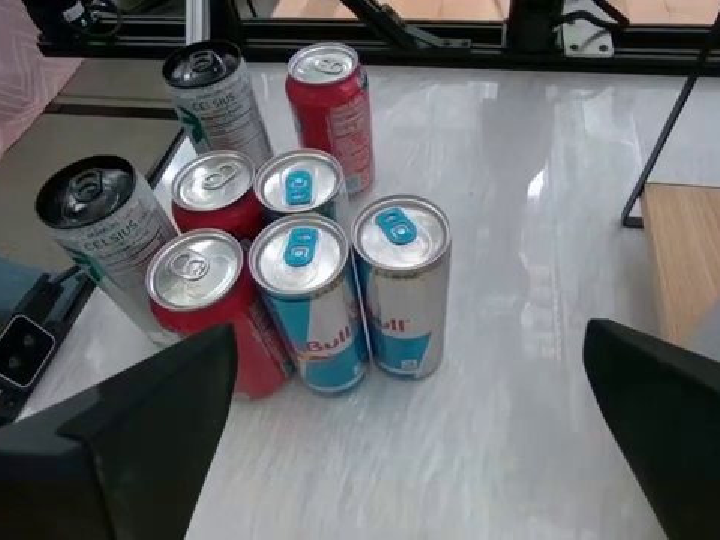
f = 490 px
the spot at (450, 51) depth estimate (m): 0.55
the spot at (285, 233) depth from viewpoint (m): 0.26
the spot at (356, 156) vs the spot at (647, 504) closest: spot at (647, 504)
depth at the spot at (575, 119) (m): 0.49
front-most of the spot at (377, 195), the spot at (294, 189): spot at (294, 189)
